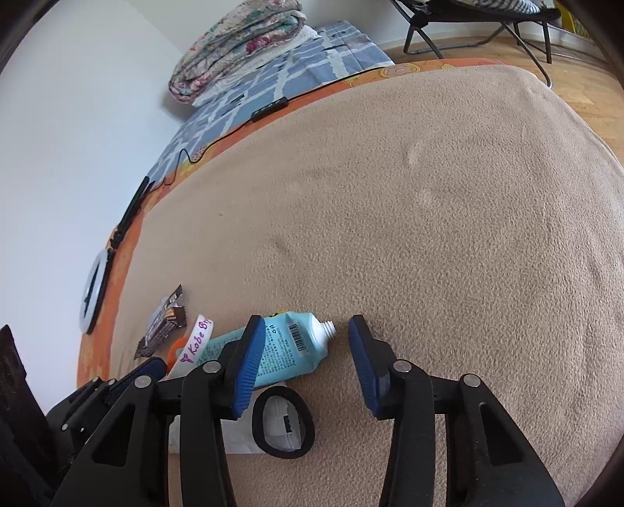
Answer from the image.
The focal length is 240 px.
closer one (the spot at (258, 169), the spot at (452, 392)): spot at (452, 392)
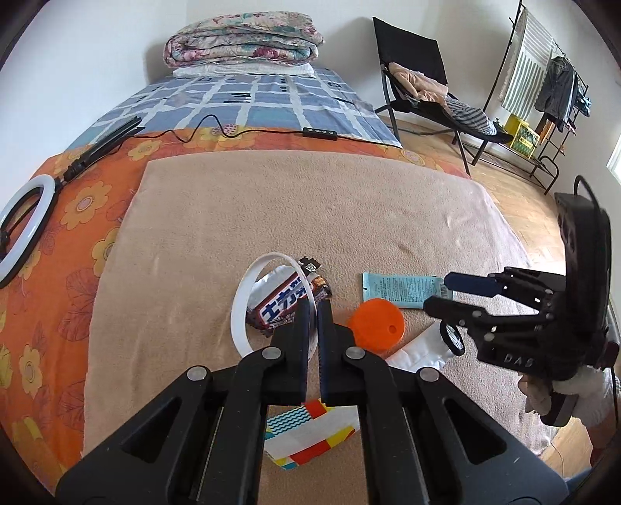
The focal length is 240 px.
closer one (the spot at (352, 195), the spot at (135, 302)): spot at (135, 302)
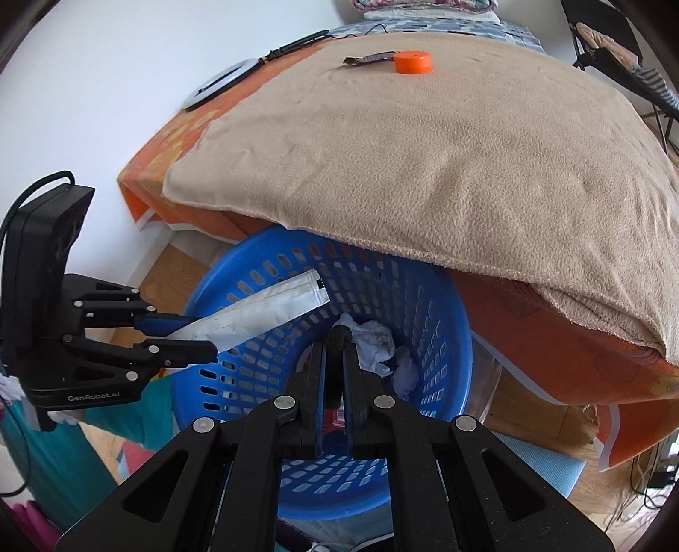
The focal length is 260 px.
closer one (the spot at (302, 256), the spot at (289, 125)): spot at (289, 125)
